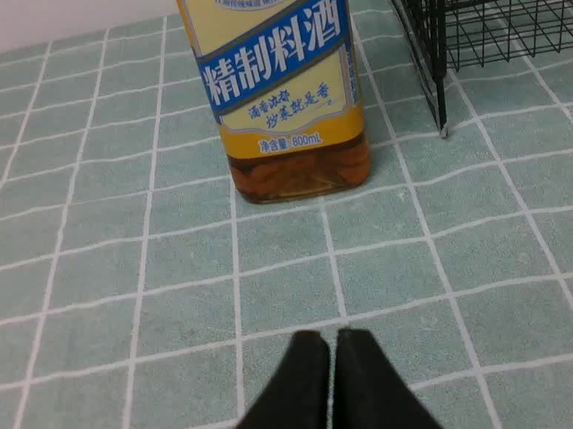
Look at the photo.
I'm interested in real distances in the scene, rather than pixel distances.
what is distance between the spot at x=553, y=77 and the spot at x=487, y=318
About 192 millimetres

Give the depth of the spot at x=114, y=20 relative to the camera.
About 566 millimetres

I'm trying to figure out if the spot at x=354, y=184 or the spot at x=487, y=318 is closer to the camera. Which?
The spot at x=487, y=318

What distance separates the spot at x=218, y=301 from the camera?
About 313 millimetres

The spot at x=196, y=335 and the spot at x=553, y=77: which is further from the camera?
The spot at x=553, y=77

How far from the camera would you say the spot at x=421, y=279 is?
About 300 millimetres

